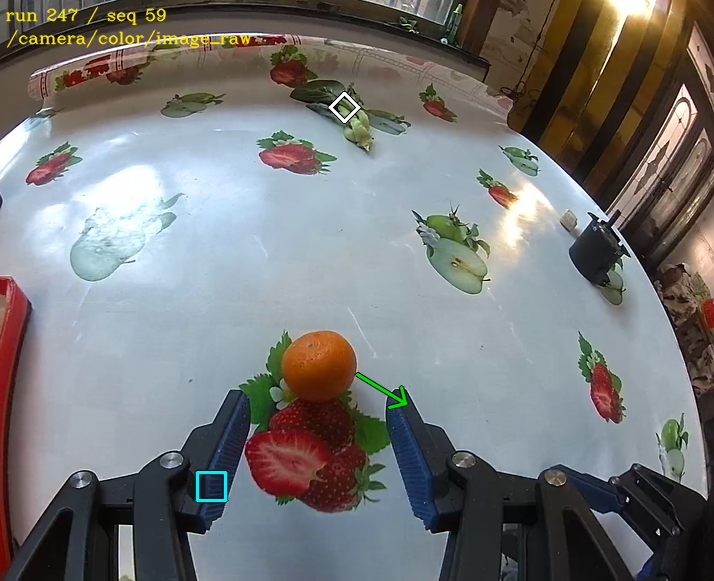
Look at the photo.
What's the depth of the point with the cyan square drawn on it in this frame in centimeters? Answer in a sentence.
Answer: It's 6.4 centimetres away.
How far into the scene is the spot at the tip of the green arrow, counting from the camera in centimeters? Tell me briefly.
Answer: Depth: 10.8 centimetres.
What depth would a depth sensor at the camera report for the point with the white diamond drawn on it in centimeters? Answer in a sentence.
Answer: It's roughly 35.9 centimetres from the lens.
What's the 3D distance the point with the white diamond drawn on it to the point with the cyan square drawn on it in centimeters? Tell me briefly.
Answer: Roughly 40.5 centimetres.
